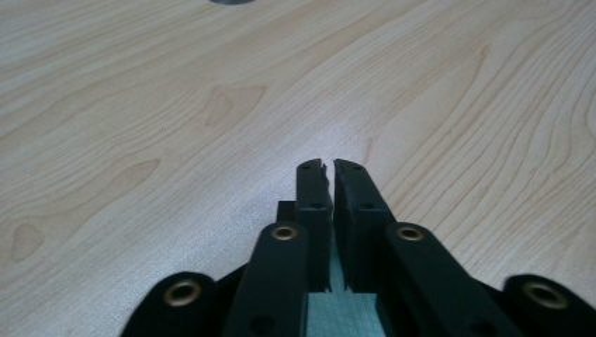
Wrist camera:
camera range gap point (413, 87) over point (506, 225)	3.8 centimeters.
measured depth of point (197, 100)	16.1 centimeters.
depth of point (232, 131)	15.3 centimeters.
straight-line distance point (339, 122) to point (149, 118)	9.7 centimeters.
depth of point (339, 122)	15.9 centimeters.
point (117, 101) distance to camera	15.7 centimeters.
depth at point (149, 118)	15.4 centimeters.
